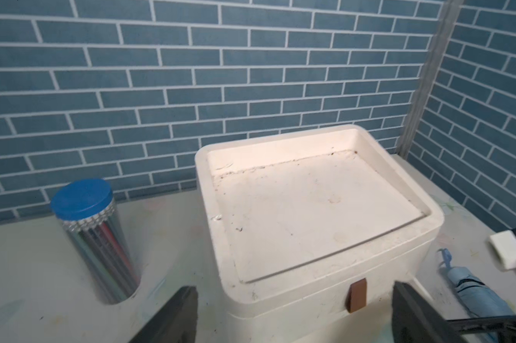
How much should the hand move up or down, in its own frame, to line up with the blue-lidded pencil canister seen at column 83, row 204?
Down 5.3 inches.

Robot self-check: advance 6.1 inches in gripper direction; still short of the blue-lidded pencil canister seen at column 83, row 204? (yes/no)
Yes.

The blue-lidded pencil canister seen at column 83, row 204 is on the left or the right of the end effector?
Left.

